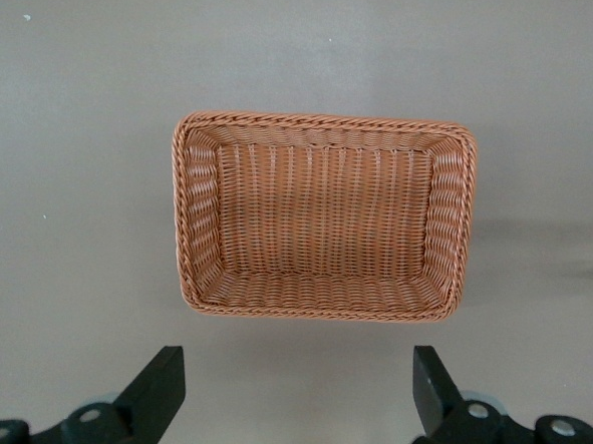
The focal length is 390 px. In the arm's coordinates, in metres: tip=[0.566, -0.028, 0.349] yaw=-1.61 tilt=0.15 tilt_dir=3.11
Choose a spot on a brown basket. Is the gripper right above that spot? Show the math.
Brown basket: pixel (313, 215)
Spot straight below the gripper: (315, 191)
Error right in the image: about -0.004 m
Error up in the image: about -0.033 m
Image right, in the arm's axes = (cos(yaw), sin(yaw)) = (cos(-1.61), sin(-1.61)) = (-0.039, -0.999)
Image up, in the arm's axes = (-sin(yaw), cos(yaw)) = (0.999, -0.039)
Move = error right * image right + error up * image up = -0.004 * (-0.039, -0.999) + (-0.033) * (0.999, -0.039) = (-0.033, 0.005) m
Goal = tip + move = (0.566, -0.028) + (-0.033, 0.005) = (0.533, -0.023) m
Length of the move = sqrt((-0.033)^2 + 0.005^2) = 0.033 m
Lined up (within 0.02 m)? 0.033 >= 0.02, so no
